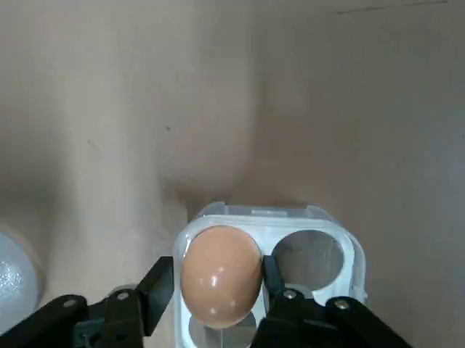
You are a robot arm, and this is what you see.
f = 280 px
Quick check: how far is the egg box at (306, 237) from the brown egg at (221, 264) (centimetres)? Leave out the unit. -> 6.6
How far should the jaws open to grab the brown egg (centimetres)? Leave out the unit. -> 3.8
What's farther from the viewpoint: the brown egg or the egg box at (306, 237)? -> egg box
